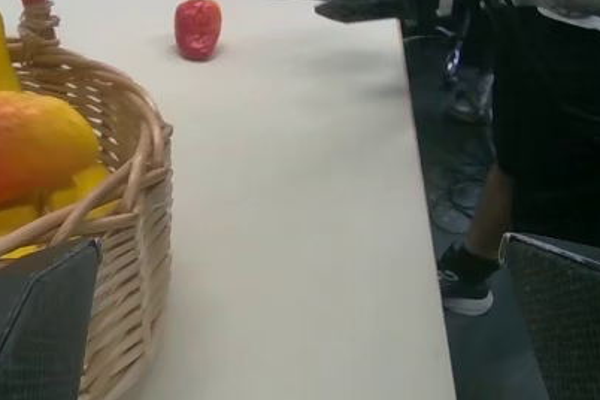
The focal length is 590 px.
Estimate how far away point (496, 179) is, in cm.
82.7
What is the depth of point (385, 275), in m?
0.331
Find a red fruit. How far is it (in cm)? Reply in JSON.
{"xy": [197, 15], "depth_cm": 55.9}
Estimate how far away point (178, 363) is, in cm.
26.6
